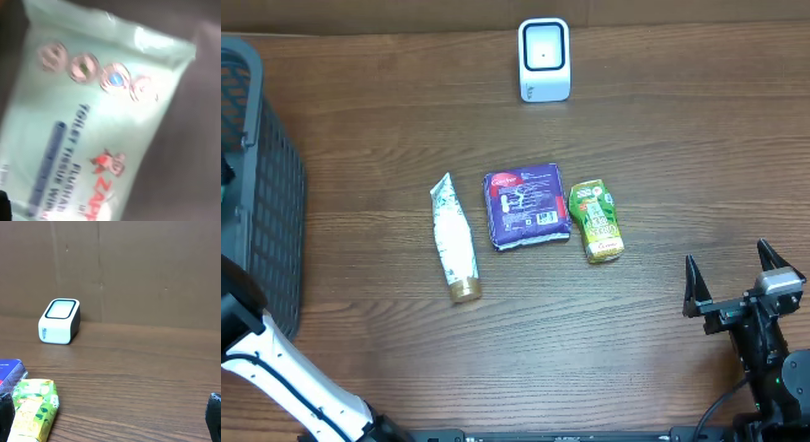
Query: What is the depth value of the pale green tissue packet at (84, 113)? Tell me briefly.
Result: About 5.5 inches from the camera.
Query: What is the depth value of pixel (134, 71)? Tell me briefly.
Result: About 5.5 inches from the camera.
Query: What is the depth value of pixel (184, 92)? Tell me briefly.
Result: About 6.1 inches from the camera.
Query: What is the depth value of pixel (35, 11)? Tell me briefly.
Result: About 5.7 inches from the camera.
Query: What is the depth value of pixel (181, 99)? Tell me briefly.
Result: About 6.1 inches from the camera.
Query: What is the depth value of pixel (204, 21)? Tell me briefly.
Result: About 5.7 inches from the camera.
